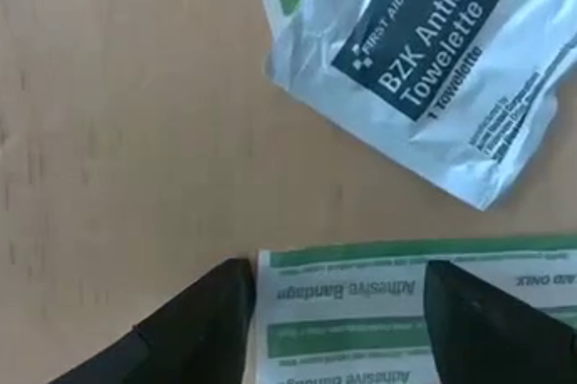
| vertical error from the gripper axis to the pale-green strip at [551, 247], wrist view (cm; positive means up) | 1.4 |
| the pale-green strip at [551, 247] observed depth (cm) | 9.7 |
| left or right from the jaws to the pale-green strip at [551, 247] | right |
